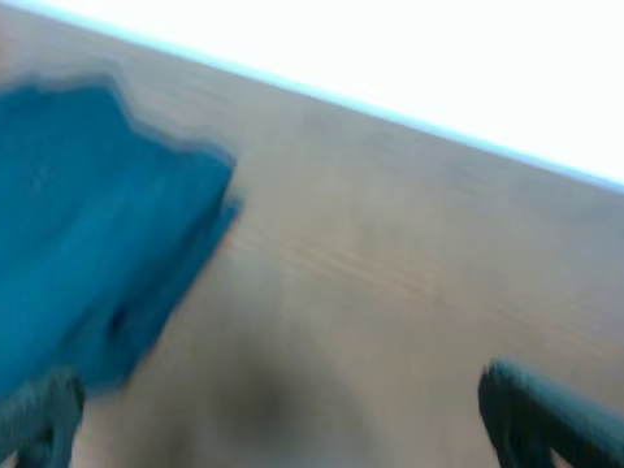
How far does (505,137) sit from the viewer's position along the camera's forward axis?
0.633 meters

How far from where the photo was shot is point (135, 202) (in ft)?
1.024

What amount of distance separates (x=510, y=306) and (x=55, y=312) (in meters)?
0.376

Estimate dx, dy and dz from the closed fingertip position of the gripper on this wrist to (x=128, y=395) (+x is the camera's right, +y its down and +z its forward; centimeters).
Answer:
(-10.7, 6.7, 16.0)

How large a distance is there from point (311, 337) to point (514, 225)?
1.009 feet

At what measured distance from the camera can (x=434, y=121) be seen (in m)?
0.631

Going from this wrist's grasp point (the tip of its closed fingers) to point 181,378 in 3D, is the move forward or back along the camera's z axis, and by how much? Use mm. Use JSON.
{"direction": "forward", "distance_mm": 177}

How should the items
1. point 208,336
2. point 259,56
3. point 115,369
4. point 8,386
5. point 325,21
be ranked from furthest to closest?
point 259,56 → point 325,21 → point 208,336 → point 115,369 → point 8,386

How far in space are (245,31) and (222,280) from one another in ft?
1.313

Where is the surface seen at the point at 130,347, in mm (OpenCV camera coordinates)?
(-117, 73, 264)

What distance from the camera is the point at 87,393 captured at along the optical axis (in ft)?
0.794

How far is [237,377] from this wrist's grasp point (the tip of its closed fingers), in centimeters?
20.4

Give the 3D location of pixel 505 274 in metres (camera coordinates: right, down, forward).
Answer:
(0.193, 0.041, 0.436)

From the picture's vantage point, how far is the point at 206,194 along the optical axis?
1.113ft

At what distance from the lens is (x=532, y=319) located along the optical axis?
15.83 inches

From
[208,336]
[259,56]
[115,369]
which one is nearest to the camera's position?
[115,369]

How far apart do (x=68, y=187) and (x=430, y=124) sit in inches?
19.29

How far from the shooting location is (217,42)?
23.34 inches

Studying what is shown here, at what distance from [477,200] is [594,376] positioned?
22.0 cm

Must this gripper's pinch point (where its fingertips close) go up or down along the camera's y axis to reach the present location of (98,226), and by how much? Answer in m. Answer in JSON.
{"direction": "up", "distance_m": 0.039}

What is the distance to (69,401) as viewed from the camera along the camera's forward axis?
8.6cm

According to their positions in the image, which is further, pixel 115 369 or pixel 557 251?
pixel 557 251

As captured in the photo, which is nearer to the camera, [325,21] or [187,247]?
[187,247]

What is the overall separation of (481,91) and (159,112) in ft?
1.404

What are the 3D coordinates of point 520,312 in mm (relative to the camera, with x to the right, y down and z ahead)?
(193, 73, 405)

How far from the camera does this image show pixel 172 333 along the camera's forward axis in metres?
0.292

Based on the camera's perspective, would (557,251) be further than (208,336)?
Yes
